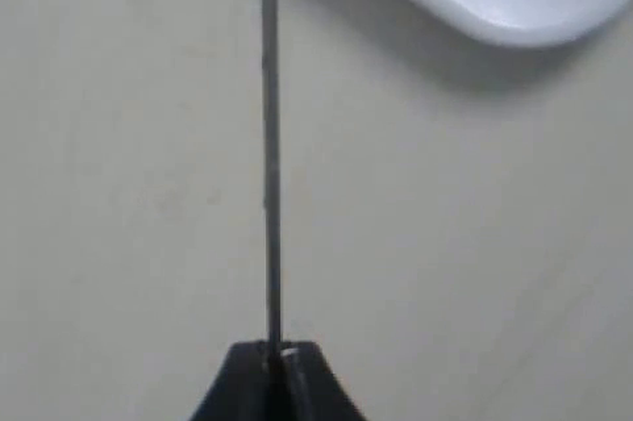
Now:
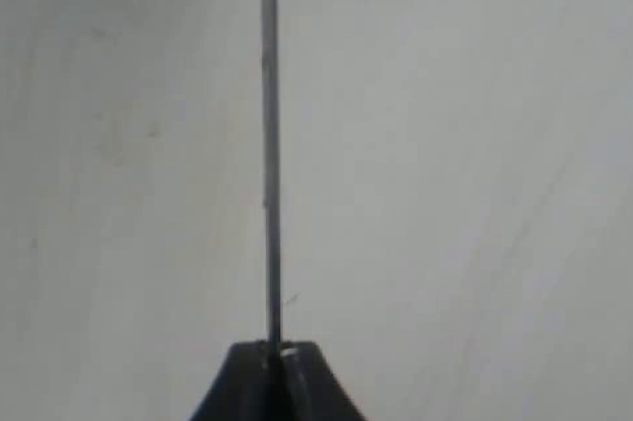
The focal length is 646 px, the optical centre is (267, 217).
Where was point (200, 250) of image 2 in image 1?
[230, 307]
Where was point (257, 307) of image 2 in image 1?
hidden
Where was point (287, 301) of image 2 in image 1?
hidden
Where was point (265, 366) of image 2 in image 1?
on the gripper
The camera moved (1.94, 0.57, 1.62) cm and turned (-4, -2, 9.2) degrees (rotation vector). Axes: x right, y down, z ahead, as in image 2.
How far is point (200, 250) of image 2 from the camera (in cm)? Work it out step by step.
In image 1: (230, 307)
Lens distortion: small
Without the rotation = (230, 307) rotated by (4, 2, -9.2) degrees = (264, 264)
Shift in x = 264 - 200 = 64 px
Pixels from centre = 264 - 267 = -3 px
Depth = (focal length * move right - pixels from centre * move ahead) / shift = (646 * 1.94 - (-3) * 1.62) / 64 = (1253.24 - (-4.86)) / 64 = 1258.1 / 64 = 19.7 cm
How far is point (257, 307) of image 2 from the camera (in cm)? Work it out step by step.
In image 1: hidden, so can't triangulate
Depth by eye: about 19.9 cm
